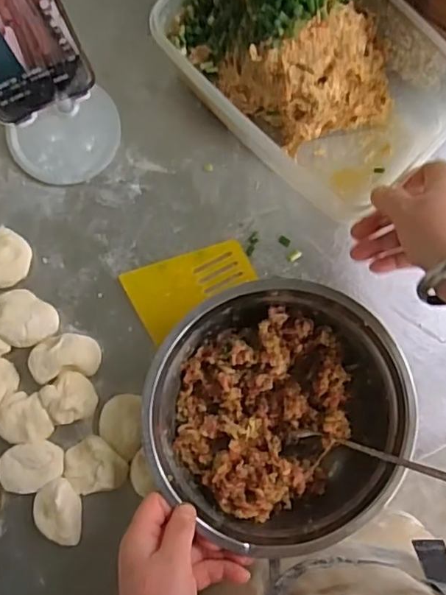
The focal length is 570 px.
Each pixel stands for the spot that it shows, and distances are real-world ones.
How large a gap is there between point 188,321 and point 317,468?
0.532ft

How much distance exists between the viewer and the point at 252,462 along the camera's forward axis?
1.385 feet

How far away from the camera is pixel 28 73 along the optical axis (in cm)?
41.1

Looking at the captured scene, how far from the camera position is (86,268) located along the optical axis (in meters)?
0.50

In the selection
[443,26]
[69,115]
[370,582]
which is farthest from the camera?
[69,115]

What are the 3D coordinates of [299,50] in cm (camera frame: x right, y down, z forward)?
(5.7, -17.8, 43.8)

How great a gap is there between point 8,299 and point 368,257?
0.954ft

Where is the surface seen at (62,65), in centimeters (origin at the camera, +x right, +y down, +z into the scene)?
(-10.9, -15.6, 41.6)

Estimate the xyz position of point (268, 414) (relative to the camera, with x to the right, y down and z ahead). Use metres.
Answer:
(0.037, 0.095, 0.448)

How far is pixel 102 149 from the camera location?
515 mm

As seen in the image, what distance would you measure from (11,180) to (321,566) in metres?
0.42

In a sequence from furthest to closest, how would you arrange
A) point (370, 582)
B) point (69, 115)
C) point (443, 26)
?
point (69, 115) > point (443, 26) > point (370, 582)

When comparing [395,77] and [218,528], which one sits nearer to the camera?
[218,528]

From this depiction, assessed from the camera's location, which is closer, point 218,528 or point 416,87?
point 218,528

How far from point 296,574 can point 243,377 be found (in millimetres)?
166

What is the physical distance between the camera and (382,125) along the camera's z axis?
0.51 metres

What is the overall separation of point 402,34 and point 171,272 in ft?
0.86

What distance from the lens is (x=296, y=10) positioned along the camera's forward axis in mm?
428

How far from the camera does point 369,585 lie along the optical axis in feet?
1.33

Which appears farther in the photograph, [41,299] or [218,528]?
[41,299]

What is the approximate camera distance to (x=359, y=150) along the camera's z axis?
1.657ft

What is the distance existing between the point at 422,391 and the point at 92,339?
286 millimetres

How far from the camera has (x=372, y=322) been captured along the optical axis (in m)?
0.43
